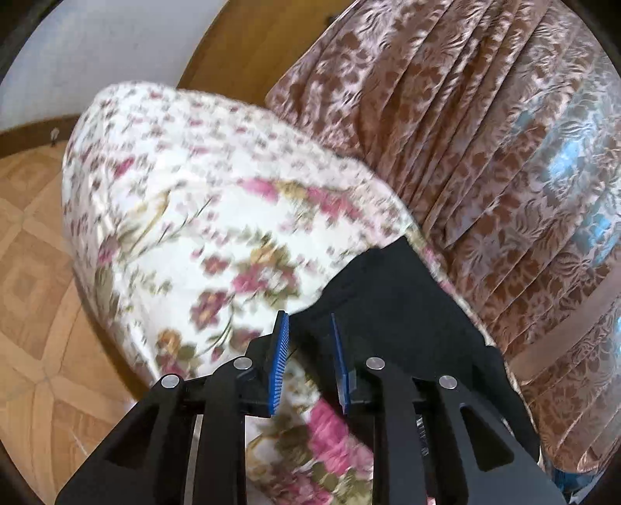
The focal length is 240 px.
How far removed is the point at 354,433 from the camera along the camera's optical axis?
135 millimetres

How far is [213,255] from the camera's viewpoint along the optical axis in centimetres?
16.2

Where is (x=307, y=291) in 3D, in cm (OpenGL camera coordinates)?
(-0.3, -2.6, -19.7)

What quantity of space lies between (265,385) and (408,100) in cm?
61.9

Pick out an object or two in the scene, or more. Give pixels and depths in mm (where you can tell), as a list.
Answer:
- brown patterned curtain (485, 136): 382 mm
- floral bedspread (217, 218): 187 mm
- black pants (404, 311)

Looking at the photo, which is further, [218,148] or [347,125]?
[347,125]

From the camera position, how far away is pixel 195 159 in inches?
8.79

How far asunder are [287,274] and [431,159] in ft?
1.659

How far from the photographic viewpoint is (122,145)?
0.602ft

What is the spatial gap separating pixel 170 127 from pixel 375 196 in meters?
0.457

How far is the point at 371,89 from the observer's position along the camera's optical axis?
1.629 feet

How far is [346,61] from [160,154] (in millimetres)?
525

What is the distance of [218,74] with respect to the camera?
2.782ft

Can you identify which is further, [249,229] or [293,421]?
[249,229]

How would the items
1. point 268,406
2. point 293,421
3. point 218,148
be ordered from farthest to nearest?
point 218,148 → point 293,421 → point 268,406

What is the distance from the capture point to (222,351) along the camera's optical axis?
0.126 meters

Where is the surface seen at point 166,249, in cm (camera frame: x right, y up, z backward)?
(-10.3, 0.7, -14.9)

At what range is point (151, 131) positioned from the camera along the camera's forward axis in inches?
8.75
